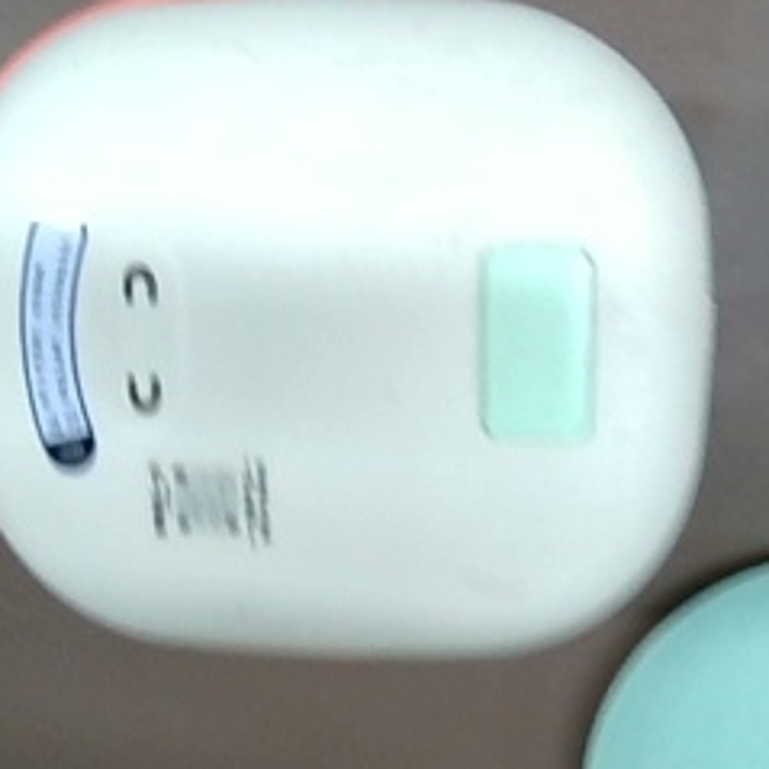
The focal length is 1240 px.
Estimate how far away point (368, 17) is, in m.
0.286
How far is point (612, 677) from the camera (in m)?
0.483
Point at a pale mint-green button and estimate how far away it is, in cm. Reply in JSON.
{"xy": [532, 281], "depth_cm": 28.1}
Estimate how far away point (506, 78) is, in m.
0.279
